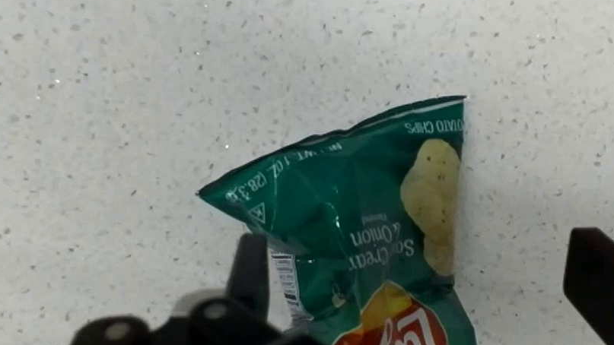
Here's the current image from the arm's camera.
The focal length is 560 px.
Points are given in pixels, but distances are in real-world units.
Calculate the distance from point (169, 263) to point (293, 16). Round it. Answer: 13 cm.
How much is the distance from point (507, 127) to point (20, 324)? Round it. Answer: 26 cm.
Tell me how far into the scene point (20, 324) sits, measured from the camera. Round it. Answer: 28 cm.
